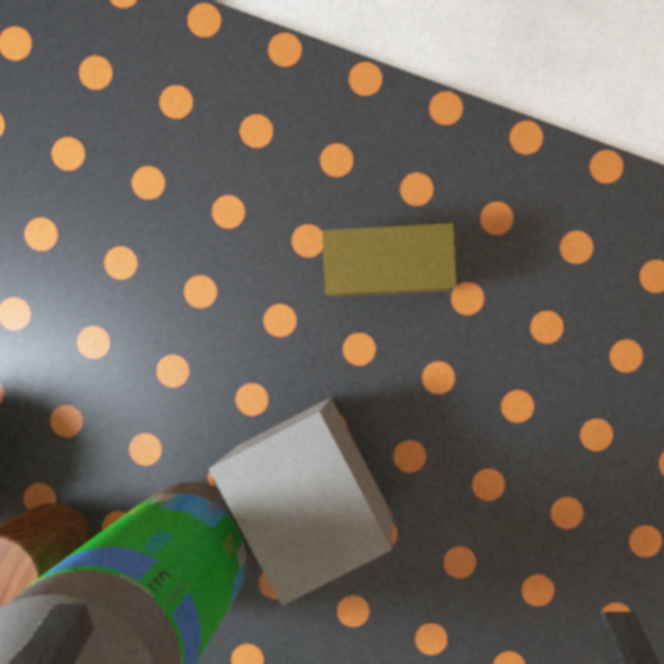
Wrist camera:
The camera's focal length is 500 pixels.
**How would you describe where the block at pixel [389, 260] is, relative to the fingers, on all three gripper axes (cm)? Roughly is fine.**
1 right, 3 up and 14 forward

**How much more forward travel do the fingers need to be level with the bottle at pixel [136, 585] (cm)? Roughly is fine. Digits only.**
5

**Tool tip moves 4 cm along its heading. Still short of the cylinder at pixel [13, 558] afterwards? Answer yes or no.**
Yes.

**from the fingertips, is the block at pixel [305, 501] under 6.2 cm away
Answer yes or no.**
No.

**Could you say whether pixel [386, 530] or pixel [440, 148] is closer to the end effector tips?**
pixel [386, 530]

